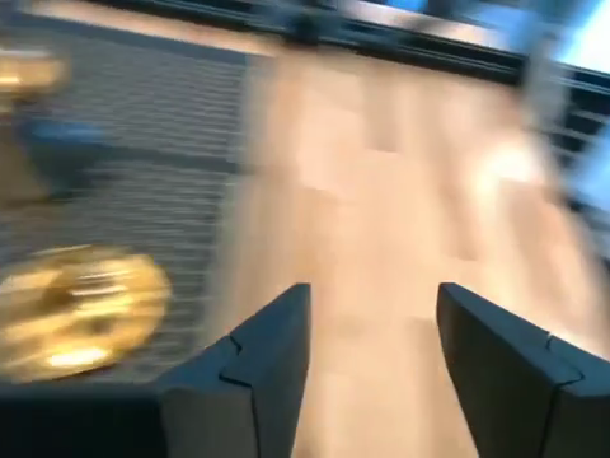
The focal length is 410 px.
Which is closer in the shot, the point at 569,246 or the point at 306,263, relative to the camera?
the point at 306,263

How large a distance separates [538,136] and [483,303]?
2.157 ft

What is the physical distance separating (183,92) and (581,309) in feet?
1.805

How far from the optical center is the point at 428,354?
0.375 metres

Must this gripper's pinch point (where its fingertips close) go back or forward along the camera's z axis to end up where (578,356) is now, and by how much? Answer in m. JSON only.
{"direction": "back", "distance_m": 0.047}

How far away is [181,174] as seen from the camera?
1.507ft

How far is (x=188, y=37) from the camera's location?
25.24 inches

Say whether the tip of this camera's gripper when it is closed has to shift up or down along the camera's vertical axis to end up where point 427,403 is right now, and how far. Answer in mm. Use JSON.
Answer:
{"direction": "down", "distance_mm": 131}

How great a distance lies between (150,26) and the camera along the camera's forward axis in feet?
2.109

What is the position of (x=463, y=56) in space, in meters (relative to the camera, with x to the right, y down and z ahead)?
(0.282, -0.306, 0.710)

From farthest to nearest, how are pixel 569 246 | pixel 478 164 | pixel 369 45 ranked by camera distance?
pixel 369 45
pixel 478 164
pixel 569 246

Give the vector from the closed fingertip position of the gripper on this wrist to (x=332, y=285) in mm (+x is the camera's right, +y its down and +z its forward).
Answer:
(9, 36, 300)

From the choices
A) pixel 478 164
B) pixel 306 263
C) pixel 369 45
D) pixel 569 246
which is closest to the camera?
pixel 306 263

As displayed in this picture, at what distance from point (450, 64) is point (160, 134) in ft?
1.650

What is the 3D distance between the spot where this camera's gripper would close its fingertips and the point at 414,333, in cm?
30.2

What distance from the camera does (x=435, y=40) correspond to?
0.711 metres

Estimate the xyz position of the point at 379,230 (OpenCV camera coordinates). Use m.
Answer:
(0.085, 0.002, 0.460)

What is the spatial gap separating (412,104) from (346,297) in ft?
1.204

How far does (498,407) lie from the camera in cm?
7.1

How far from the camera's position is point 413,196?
1.646ft

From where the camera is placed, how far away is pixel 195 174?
46.4cm

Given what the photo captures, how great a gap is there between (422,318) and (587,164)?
1.435 feet

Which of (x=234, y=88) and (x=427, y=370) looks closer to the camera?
(x=427, y=370)

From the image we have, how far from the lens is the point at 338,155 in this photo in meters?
0.530

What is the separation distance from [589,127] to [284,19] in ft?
1.826

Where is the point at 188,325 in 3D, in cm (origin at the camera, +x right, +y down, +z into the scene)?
(-9.4, 7.8, 34.4)

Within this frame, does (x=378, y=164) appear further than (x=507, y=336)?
Yes
